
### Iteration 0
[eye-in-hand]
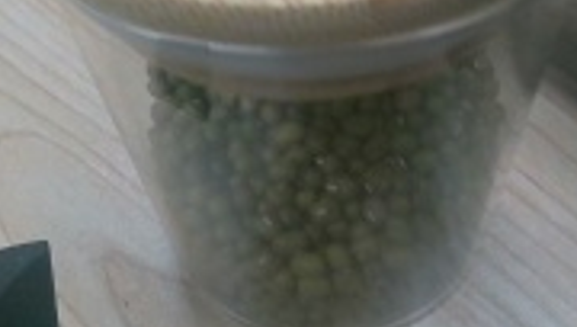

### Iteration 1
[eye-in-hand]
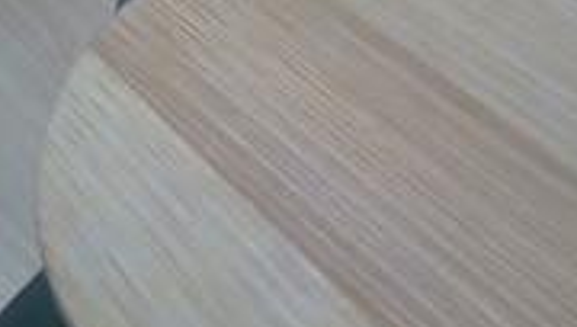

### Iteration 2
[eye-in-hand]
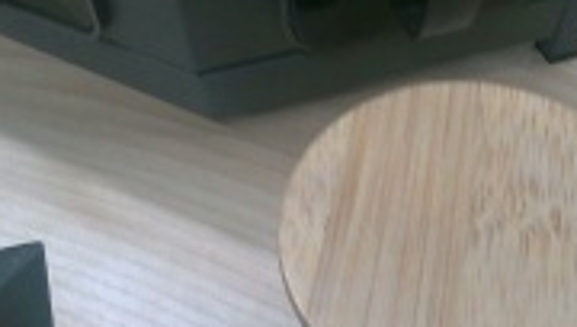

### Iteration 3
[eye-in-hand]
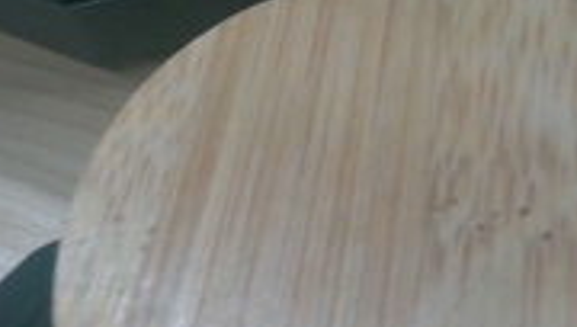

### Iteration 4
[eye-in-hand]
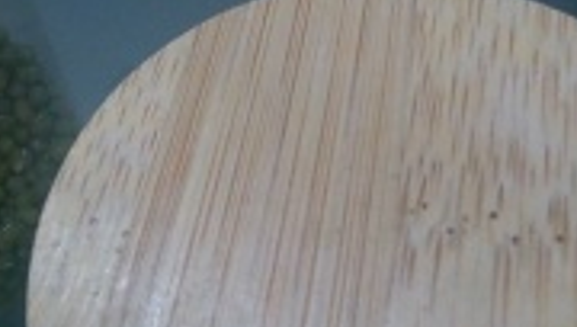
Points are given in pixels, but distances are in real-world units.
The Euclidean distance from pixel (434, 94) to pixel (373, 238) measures 1.7cm.
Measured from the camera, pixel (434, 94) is 7.2cm away.
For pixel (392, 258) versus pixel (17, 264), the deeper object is pixel (17, 264).
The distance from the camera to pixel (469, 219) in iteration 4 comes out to 6.5cm.
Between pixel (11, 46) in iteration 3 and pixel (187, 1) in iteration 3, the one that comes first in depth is pixel (187, 1) in iteration 3.
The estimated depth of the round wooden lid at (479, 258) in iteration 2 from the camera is 10.0cm.
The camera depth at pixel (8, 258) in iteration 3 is 14.3cm.
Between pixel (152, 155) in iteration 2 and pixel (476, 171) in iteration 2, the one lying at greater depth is pixel (152, 155) in iteration 2.
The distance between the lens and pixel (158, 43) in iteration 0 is 5.8cm.
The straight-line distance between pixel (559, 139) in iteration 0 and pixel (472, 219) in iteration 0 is 3.8cm.
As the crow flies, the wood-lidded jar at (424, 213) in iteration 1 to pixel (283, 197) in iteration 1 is 1.3cm.
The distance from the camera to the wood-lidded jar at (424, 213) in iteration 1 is 6.4cm.
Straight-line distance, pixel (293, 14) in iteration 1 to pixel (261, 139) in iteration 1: 1.8cm.
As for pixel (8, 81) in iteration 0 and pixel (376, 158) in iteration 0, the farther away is pixel (8, 81) in iteration 0.
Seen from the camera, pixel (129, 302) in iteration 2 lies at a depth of 18.4cm.
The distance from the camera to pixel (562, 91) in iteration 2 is 22.3cm.
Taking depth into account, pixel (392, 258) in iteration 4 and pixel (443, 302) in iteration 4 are 0.6cm apart.
